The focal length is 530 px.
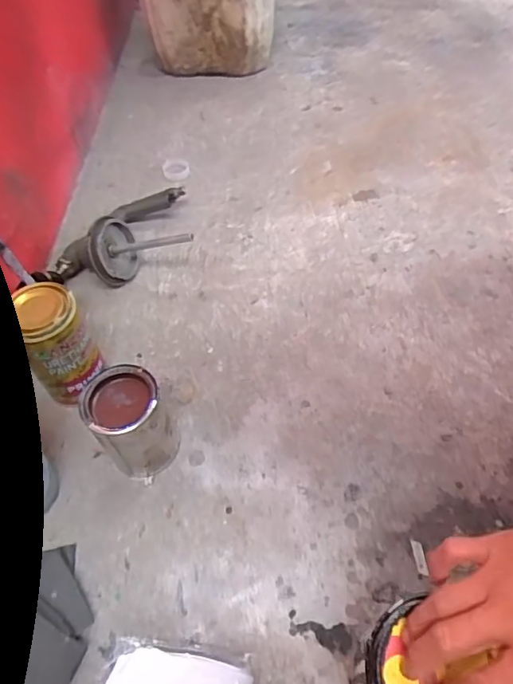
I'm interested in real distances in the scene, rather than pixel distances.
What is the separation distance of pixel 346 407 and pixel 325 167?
0.41m

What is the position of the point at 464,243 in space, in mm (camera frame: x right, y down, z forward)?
(285, -135, 720)

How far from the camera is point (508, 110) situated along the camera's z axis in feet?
2.97

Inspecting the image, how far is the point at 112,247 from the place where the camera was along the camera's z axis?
0.66m

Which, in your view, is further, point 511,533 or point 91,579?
point 91,579

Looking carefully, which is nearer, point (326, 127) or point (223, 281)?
point (223, 281)

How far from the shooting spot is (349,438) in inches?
21.84

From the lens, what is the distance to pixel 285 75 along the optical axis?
3.176 ft

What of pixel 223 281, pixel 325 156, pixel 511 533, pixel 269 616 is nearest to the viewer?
pixel 511 533

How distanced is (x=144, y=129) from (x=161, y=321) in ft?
1.36

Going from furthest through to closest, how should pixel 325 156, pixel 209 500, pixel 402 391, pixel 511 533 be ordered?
pixel 325 156
pixel 402 391
pixel 209 500
pixel 511 533

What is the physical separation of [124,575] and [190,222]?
46.9cm

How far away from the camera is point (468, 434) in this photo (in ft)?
1.83

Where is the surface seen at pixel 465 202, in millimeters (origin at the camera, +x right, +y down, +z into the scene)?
(306, -204, 768)

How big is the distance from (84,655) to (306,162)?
70.2 cm

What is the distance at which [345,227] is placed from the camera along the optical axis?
0.74 meters

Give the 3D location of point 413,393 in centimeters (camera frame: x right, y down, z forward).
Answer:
(17.4, 5.7, 58.5)

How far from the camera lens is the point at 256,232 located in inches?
28.96

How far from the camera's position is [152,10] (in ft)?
2.80

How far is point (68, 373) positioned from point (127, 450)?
0.11m

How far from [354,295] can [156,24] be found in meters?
0.59

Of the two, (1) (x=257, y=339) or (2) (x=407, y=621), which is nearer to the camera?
(2) (x=407, y=621)

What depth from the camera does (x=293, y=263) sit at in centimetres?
69.8
